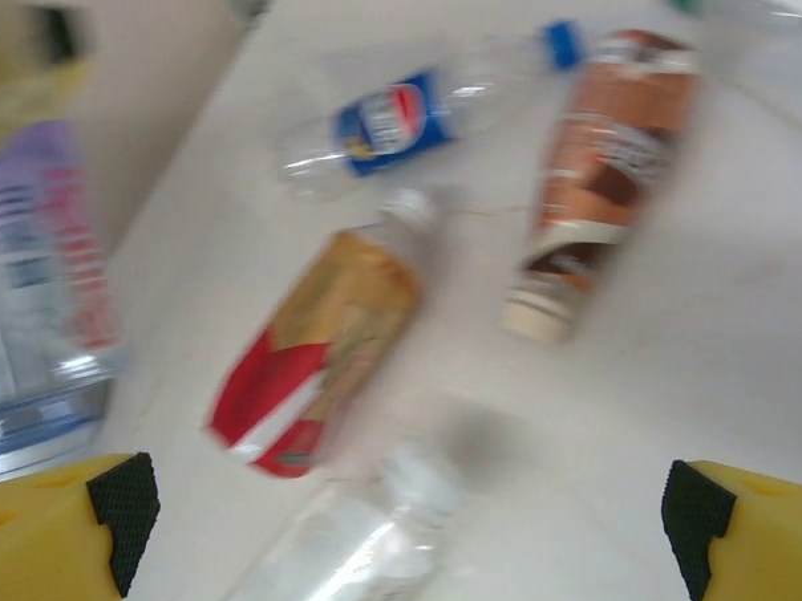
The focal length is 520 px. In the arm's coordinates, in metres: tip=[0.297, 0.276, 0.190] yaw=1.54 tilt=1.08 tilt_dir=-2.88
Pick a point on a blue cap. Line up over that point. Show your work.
Blue cap: pixel (562, 39)
Where the gripper would land: (601, 556)
Offset right in the picture ≈ 0.037 m, ignoring height (the point only appears left of the landing spot because of the viewpoint)
Offset up in the picture ≈ 0.284 m
Picture right, in the arm's axes = (cos(yaw), sin(yaw)) = (cos(1.54), sin(1.54)) = (0.031, 1.000)
Picture up, in the arm's axes = (-sin(yaw), cos(yaw)) = (-1.000, 0.031)
Move = offset right × picture right + offset up × picture up = 0.037 × (0.031, 1.000) + 0.284 × (-1.000, 0.031) = (-0.283, 0.046) m
New position = tip + move = (0.297, 0.276) + (-0.283, 0.046) = (0.014, 0.322) m
Length of the move = √((-0.283)² + 0.046²) = 0.287 m
Lined up to begin with (within 0.02 m)? 0.287 ≥ 0.02, so no
